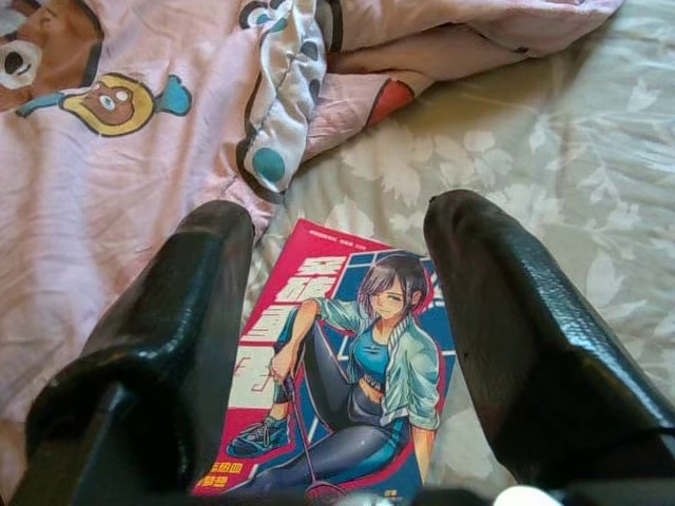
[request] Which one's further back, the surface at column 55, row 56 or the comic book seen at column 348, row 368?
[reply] surface at column 55, row 56
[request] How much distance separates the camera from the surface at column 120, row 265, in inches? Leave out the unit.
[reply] 11.0
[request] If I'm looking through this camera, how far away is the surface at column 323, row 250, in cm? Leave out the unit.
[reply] 31.5
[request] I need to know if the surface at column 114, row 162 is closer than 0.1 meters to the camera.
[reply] no
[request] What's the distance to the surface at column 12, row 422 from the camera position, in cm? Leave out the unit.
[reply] 24.7
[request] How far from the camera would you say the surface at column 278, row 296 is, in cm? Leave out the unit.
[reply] 29.8
